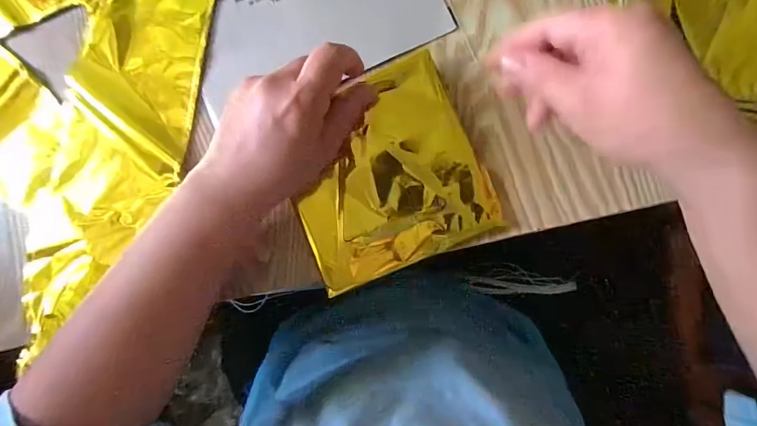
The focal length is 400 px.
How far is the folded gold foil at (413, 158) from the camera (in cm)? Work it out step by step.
Opposite edges: (366, 75), (443, 252)
Actual size ≈ 14.0 cm
Apparent size = √((443 - 366)² + (252 - 75)²) = 193 px
Distance from the camera = focal length × actual size / apparent size = 400 × 14.0 / 193 = 29.0 cm
